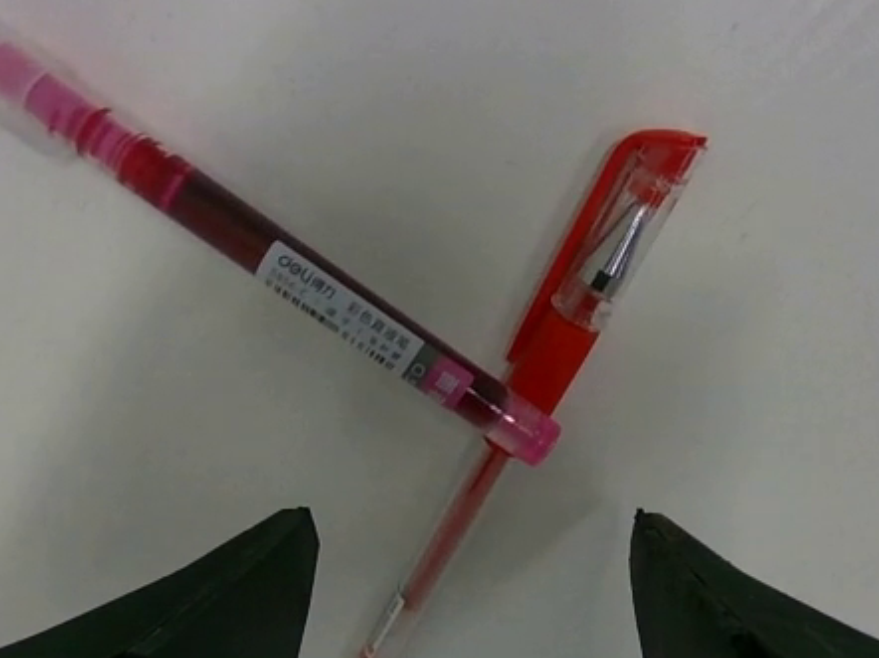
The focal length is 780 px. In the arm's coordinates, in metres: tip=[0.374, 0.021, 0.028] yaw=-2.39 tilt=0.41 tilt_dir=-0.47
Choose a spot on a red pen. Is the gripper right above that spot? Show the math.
Red pen: pixel (641, 179)
Where the gripper would land: (482, 479)
Gap right in the image ≈ 0.028 m
Gap up in the image ≈ 0.063 m
Image right, in the arm's axes = (cos(yaw), sin(yaw)) = (cos(-2.39), sin(-2.39)) = (-0.731, -0.683)
Image up, in the arm's axes = (-sin(yaw), cos(yaw)) = (0.683, -0.731)
Move = gap right * image right + gap up * image up = 0.028 * (-0.731, -0.683) + 0.063 * (0.683, -0.731) = (0.023, -0.065) m
Target = tip + move = (0.374, 0.021) + (0.023, -0.065) = (0.397, -0.044) m
Length of the move = sqrt(0.023^2 + (-0.065)^2) = 0.069 m
Lined up (within 0.02 m)? 0.069 >= 0.02, so no
